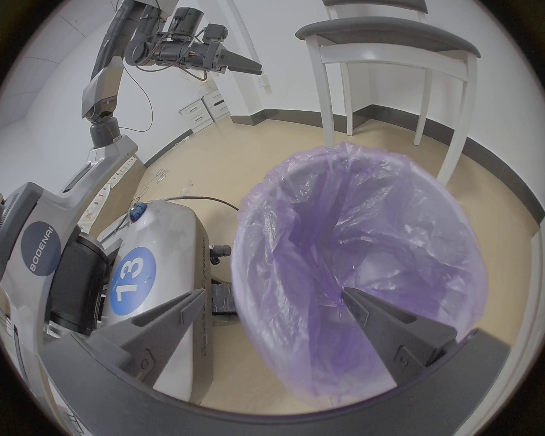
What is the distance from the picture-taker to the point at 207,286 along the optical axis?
0.637ft

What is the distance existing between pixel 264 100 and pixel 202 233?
120.8cm

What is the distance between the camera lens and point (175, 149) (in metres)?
1.777

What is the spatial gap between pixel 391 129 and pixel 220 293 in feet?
3.271

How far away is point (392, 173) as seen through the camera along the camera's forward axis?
13.9 cm

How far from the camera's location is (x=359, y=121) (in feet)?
2.092

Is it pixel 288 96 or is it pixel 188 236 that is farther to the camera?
pixel 288 96

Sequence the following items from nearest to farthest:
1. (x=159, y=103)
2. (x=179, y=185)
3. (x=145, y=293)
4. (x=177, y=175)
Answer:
(x=145, y=293) → (x=179, y=185) → (x=177, y=175) → (x=159, y=103)

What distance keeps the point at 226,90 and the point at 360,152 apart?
149.8cm

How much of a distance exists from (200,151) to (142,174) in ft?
4.540

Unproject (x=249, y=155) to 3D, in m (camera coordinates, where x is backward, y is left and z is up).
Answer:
(-0.787, 0.127, 0.357)

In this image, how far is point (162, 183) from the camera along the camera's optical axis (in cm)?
107.1

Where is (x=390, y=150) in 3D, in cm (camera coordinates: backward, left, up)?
(-48.3, -49.7, 28.7)

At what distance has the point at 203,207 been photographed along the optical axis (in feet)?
2.065

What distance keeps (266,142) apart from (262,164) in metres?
0.236

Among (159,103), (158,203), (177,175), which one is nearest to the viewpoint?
(158,203)

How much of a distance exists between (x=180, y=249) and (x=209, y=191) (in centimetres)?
58.0

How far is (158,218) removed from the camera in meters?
0.205

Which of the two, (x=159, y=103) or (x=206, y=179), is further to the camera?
(x=159, y=103)

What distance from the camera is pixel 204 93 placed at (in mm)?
1738

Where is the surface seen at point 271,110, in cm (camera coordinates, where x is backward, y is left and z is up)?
(-100.5, 0.8, 84.9)

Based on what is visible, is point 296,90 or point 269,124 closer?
point 296,90

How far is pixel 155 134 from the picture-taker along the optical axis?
1.769 meters
